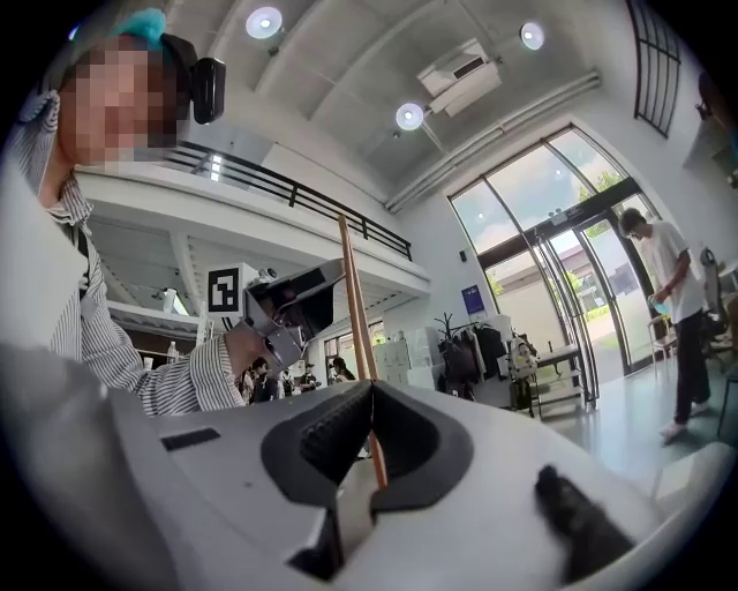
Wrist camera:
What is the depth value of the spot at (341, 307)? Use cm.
That's 424.1 centimeters.
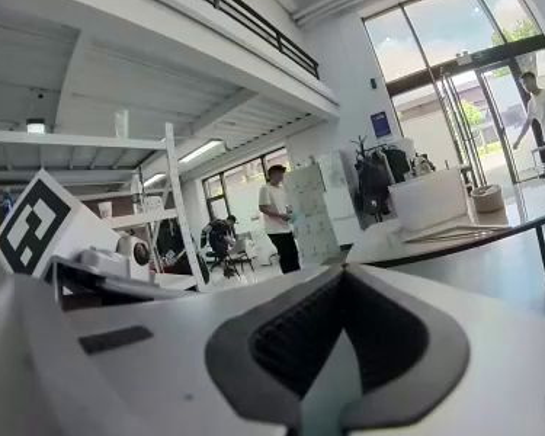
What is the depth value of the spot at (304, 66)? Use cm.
That's 355.7 centimeters.
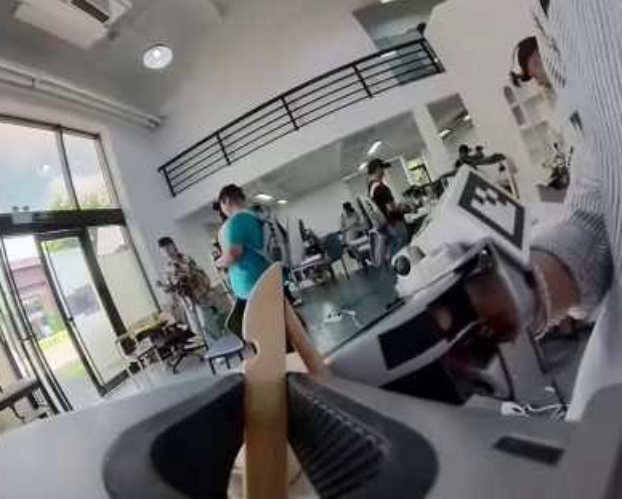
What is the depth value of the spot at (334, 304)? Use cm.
That's 339.4 centimeters.
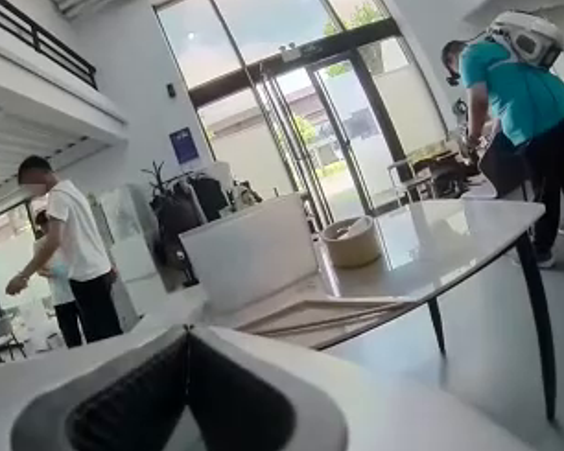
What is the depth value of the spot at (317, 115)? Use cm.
That's 405.7 centimeters.
